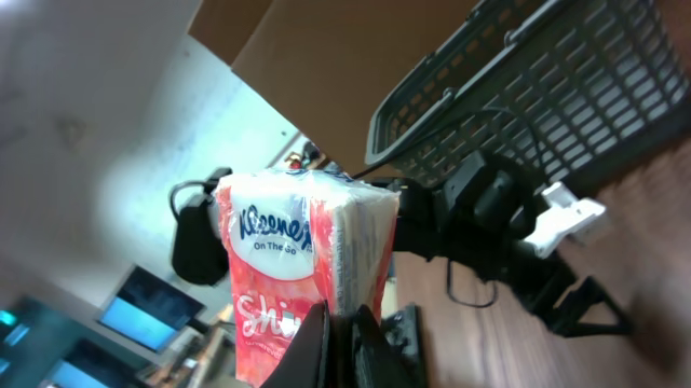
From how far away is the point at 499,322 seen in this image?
512mm

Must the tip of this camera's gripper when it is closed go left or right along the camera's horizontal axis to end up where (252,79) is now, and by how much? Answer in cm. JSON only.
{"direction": "left", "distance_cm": 22.5}

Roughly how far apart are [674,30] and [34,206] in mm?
4082

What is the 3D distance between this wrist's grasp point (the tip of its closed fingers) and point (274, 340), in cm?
3.6

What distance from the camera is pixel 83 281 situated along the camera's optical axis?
3322 mm

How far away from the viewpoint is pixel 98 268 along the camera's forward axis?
3.27 m

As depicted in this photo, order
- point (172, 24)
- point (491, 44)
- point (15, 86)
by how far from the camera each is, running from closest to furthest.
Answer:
point (491, 44) → point (172, 24) → point (15, 86)

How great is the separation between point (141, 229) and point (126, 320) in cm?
89.4

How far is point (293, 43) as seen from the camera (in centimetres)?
82.7

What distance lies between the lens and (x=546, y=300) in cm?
35.3

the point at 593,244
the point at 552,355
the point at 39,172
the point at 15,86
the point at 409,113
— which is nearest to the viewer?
the point at 552,355

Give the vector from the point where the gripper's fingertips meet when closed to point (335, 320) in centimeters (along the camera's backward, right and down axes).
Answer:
(0.4, -0.2, -0.2)

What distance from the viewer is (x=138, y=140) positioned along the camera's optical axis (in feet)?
9.04

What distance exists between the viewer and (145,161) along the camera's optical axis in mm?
2827

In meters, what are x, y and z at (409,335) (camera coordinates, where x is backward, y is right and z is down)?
(-0.612, 0.118, 0.251)

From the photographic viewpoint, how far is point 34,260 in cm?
323.4

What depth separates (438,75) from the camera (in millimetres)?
705

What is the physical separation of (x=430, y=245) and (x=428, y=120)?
19.2 centimetres

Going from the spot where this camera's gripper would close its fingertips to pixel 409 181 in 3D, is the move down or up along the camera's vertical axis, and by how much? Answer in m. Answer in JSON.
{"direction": "up", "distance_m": 0.048}

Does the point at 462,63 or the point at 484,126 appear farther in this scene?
the point at 462,63

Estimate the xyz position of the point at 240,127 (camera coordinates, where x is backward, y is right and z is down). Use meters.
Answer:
(-2.691, -0.785, -0.502)

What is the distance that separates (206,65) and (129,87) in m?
0.63

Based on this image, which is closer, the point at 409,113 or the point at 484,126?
the point at 484,126

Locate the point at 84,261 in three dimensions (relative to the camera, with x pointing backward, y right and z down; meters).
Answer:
(-3.241, -2.407, 0.641)

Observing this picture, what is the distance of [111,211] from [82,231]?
37.6cm

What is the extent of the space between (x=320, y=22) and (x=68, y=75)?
8.875ft

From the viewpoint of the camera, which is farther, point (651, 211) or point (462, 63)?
point (462, 63)
